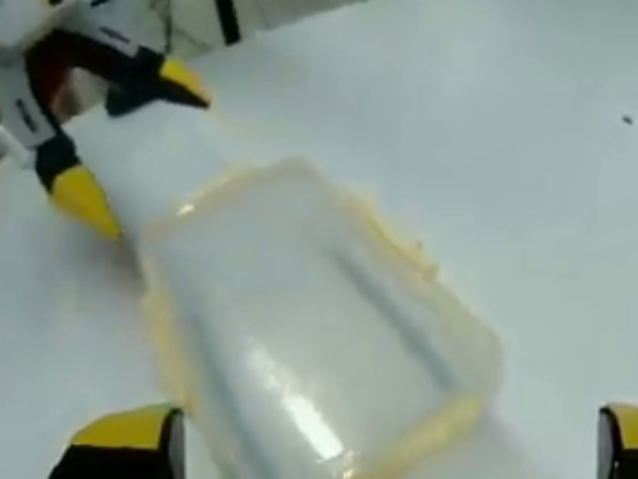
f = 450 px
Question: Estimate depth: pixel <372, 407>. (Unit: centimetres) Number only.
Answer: 22.2

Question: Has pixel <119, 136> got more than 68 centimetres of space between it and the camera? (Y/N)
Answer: N

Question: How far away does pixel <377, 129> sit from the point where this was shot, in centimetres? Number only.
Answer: 39.5

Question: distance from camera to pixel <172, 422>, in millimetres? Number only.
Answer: 98

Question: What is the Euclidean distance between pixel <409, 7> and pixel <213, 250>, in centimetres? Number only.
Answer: 53.4

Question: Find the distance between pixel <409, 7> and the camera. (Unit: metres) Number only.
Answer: 0.642

